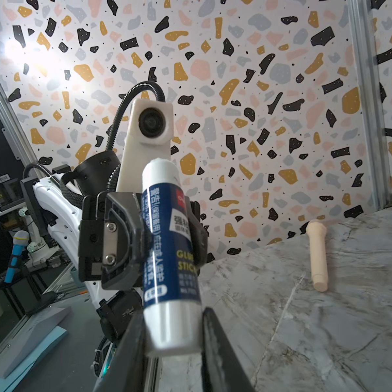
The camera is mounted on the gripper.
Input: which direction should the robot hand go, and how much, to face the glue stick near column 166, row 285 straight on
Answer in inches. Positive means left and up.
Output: [0.1, 0.6]
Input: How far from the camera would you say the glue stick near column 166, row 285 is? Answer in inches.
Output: 3.5
